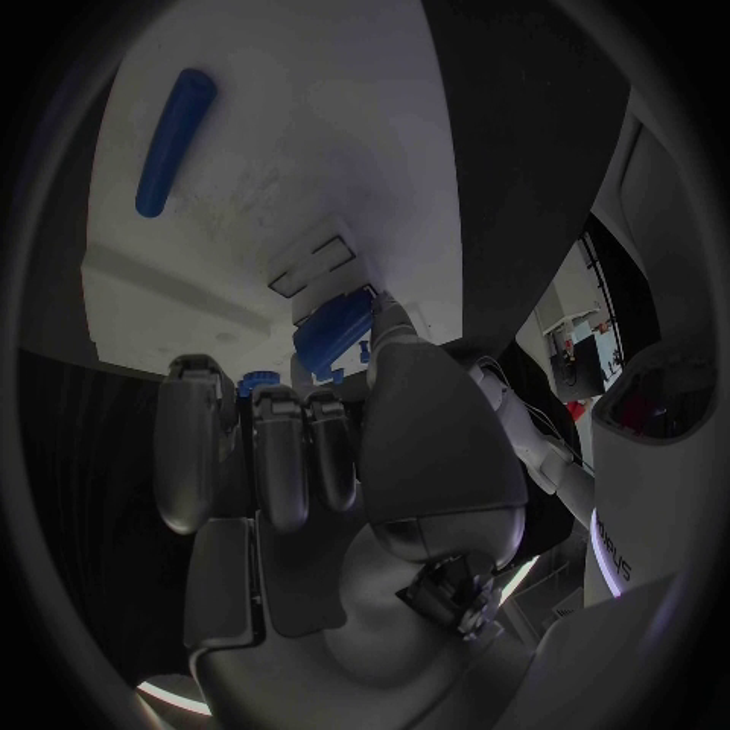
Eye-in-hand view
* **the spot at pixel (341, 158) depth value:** 7.1 cm.
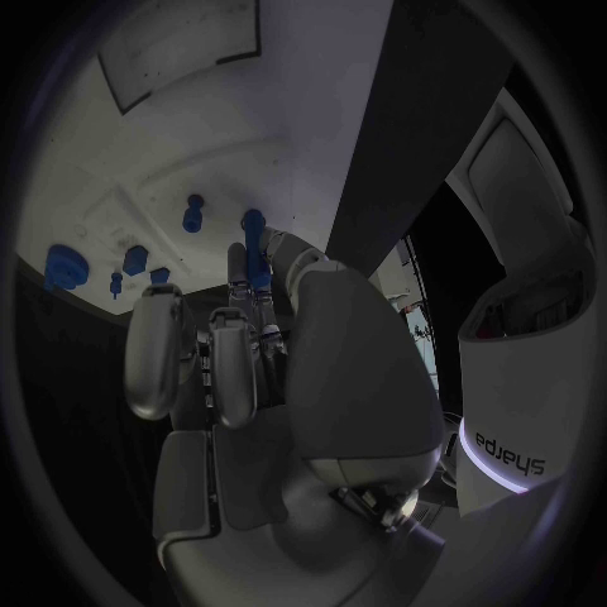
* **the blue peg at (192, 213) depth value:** 9.4 cm.
